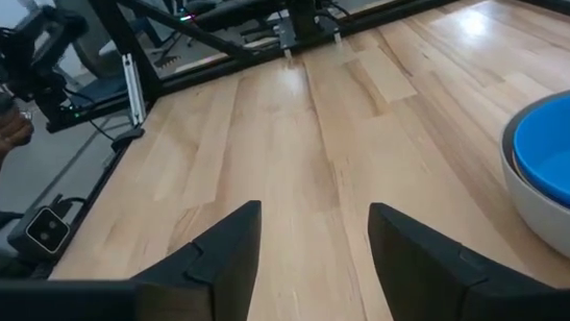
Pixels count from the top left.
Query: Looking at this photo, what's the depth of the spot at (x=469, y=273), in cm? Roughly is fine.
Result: 6 cm.
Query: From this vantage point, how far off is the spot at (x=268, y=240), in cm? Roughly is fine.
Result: 32 cm.
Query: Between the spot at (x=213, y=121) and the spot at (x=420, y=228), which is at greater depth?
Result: The spot at (x=213, y=121).
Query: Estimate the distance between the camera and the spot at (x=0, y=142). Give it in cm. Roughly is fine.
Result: 52 cm.
